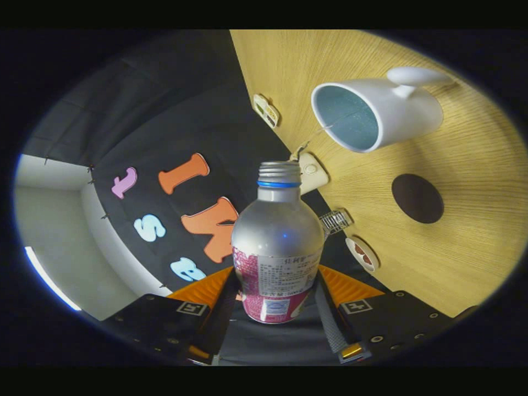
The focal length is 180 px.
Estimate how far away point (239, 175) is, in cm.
78.0
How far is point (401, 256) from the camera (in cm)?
35.0
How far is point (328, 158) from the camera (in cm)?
42.5
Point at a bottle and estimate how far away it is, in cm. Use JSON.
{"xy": [278, 238], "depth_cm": 9.8}
